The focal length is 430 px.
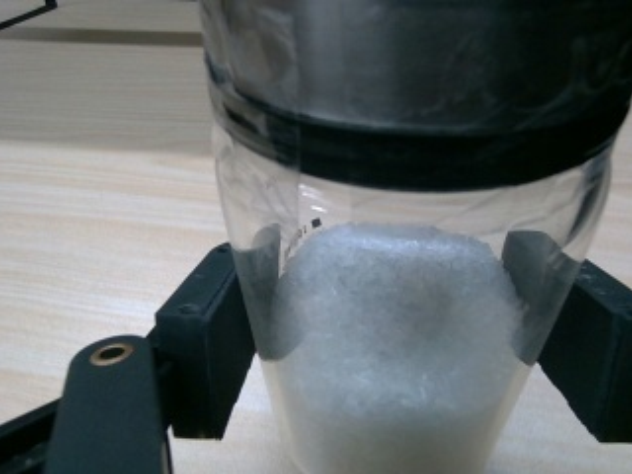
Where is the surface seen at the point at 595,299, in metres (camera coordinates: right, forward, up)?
(0.050, 0.073, -0.011)

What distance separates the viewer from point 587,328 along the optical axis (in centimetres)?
7.5

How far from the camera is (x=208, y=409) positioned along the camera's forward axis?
75mm

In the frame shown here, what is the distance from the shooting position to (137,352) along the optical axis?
0.068 m

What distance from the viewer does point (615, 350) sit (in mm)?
68

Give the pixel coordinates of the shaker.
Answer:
[405,245]

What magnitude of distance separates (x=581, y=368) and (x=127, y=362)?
0.259 feet

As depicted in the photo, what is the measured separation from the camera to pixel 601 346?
2.80 inches

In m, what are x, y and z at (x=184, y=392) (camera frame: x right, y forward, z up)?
(-0.022, 0.074, -0.026)

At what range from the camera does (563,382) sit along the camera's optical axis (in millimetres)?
83

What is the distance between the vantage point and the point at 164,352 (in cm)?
7.3

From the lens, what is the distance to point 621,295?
0.074 m
